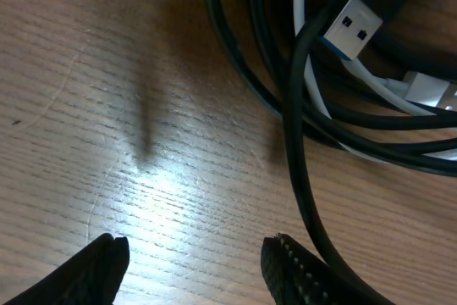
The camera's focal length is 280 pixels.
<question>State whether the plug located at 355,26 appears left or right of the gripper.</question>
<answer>right</answer>
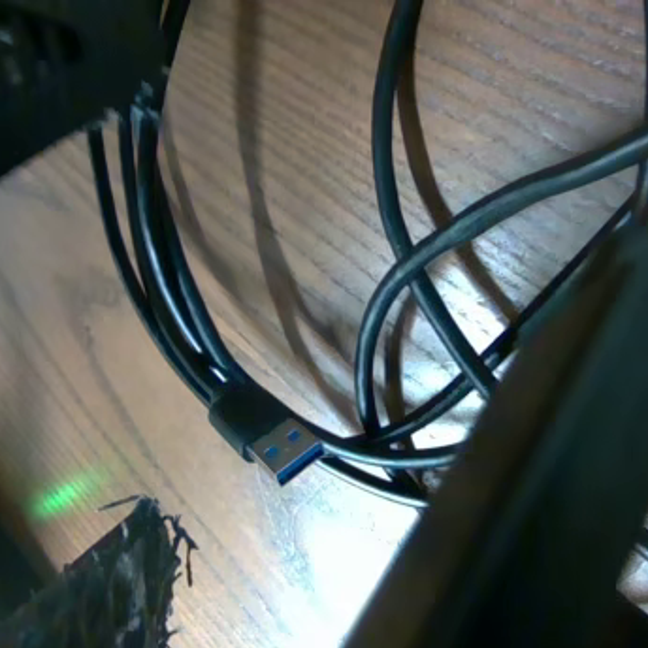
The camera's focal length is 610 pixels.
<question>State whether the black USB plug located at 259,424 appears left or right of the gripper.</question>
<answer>left</answer>
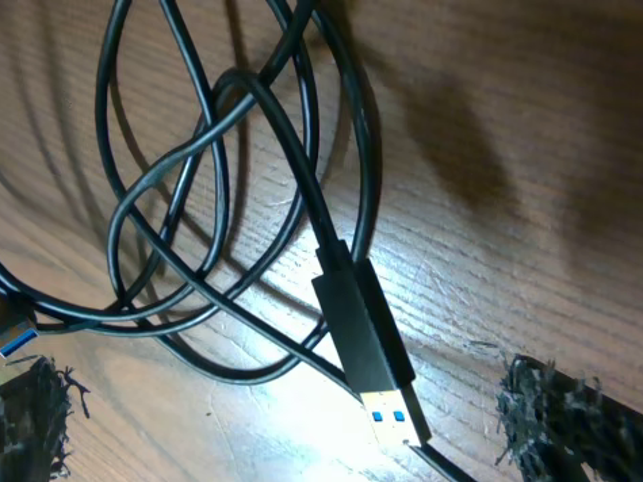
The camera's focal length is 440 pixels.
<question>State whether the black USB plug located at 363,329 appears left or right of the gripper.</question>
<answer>right</answer>
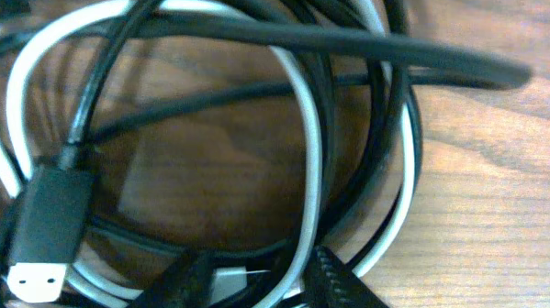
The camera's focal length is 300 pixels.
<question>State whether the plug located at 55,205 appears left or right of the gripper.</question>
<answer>left</answer>
